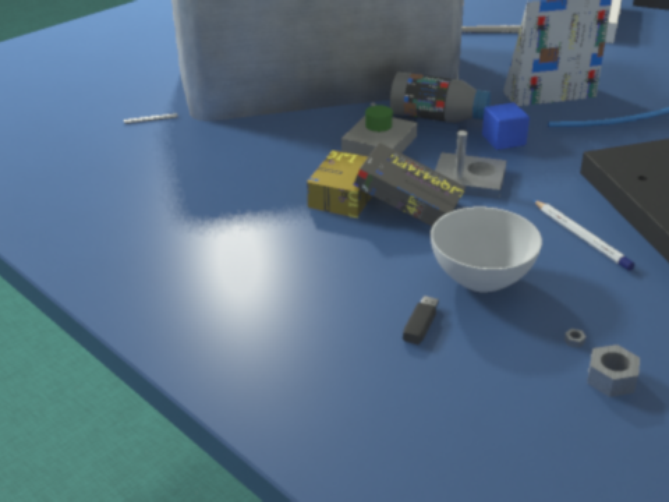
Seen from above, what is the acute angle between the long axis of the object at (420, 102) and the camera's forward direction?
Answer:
70°
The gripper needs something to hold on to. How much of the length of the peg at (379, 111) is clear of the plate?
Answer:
1.6cm
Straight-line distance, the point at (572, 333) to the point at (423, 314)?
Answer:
11.1cm
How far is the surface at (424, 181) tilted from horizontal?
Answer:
19°
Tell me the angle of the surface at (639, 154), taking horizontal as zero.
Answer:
0°
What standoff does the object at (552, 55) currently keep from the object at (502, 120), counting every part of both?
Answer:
5.9cm
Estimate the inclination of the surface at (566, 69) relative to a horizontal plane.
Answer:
90°
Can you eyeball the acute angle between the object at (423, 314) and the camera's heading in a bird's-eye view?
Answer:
23°
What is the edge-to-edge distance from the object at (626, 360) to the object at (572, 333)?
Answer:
2.0cm
